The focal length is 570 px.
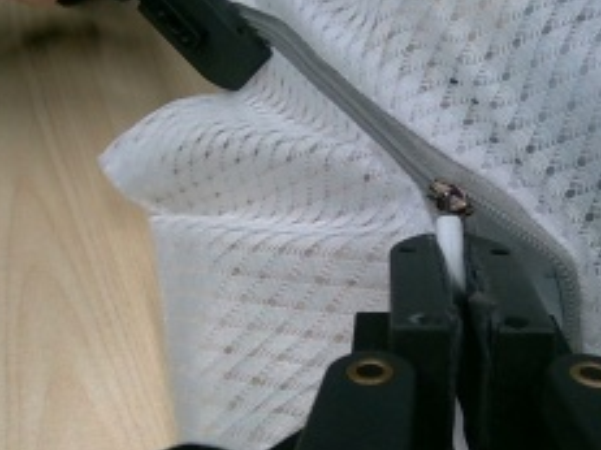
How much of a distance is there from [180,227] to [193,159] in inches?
0.83

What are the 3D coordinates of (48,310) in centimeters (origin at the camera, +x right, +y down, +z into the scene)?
(-7.6, 2.7, 18.8)

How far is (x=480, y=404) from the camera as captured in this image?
7.5cm

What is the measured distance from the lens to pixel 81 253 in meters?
0.200

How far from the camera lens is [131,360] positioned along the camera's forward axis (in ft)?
0.565

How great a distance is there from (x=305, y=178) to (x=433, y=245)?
0.239 feet

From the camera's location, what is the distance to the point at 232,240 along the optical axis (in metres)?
0.166

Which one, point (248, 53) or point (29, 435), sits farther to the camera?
point (248, 53)

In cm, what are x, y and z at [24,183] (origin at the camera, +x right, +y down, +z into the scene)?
(-9.8, -1.5, 22.4)

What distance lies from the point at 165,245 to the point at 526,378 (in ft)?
0.438

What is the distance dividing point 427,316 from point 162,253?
0.404ft

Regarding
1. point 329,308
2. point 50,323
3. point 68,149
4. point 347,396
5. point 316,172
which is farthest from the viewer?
point 68,149

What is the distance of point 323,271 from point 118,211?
0.313ft

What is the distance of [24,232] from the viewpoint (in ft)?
0.688

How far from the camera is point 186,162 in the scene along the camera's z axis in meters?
0.183

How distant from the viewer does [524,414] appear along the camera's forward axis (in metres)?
0.069

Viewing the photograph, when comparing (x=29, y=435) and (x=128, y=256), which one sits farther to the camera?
(x=128, y=256)

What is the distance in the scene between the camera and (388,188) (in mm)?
146

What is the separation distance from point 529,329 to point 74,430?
0.448 ft

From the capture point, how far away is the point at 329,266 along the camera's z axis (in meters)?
0.142

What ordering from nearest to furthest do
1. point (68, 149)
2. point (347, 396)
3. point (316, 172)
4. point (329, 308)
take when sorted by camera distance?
point (347, 396)
point (329, 308)
point (316, 172)
point (68, 149)

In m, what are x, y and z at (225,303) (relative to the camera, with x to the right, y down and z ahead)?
(-0.020, 0.022, 0.164)

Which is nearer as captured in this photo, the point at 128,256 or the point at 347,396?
the point at 347,396
